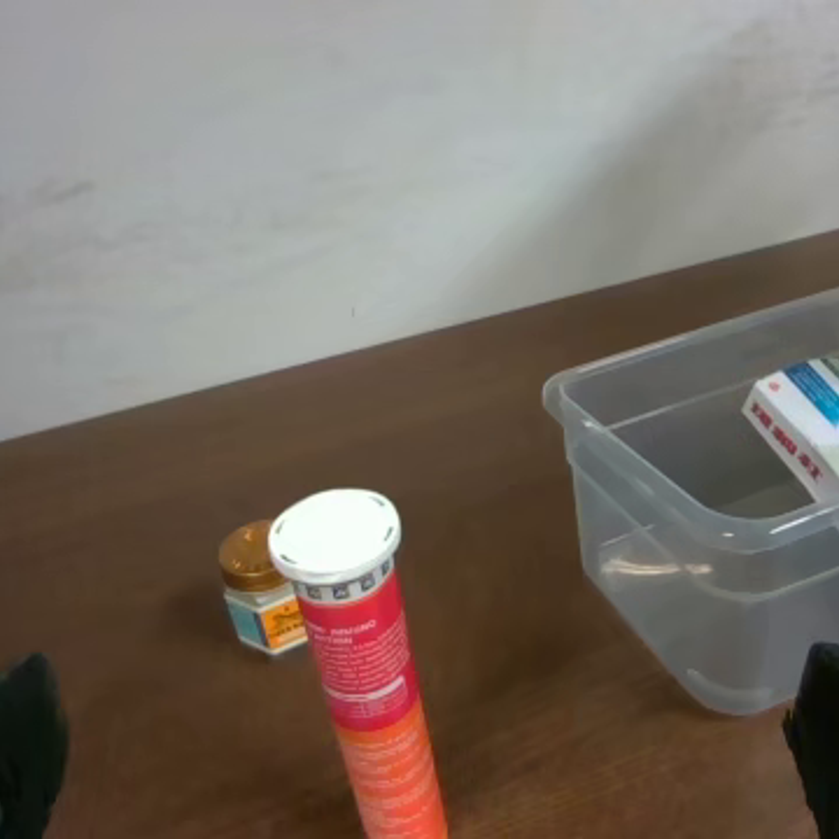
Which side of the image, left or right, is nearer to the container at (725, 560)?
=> right
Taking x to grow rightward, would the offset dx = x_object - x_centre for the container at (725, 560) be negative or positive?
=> positive
